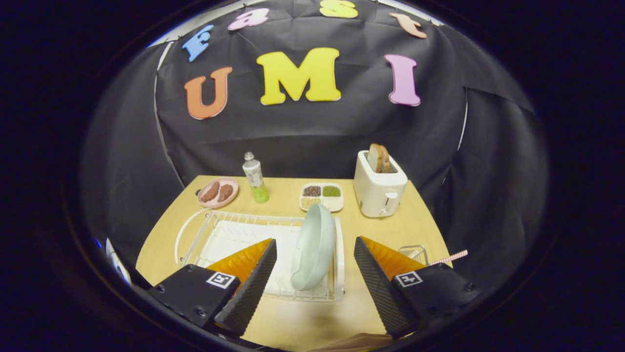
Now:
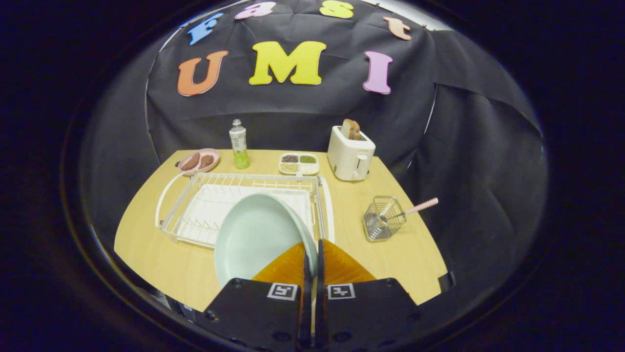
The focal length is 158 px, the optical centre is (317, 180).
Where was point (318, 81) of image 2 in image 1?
[337, 96]
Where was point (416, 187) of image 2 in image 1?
[449, 205]
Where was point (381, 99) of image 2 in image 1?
[410, 112]
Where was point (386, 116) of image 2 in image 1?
[418, 130]
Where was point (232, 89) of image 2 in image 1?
[244, 110]
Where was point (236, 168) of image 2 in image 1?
[255, 202]
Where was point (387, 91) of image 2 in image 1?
[417, 101]
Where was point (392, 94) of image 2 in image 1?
[422, 104]
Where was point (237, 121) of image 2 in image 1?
[249, 155]
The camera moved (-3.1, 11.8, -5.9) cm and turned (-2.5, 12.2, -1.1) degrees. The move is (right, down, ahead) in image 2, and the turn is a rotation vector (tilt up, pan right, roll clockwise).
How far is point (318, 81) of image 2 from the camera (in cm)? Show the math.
Same point in image 1: (337, 96)
Lens distortion: too large to triangulate
Estimated depth ~ 59.1 cm
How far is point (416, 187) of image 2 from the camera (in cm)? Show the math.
Same point in image 1: (449, 205)
Lens distortion: too large to triangulate
Estimated depth ~ 85.8 cm
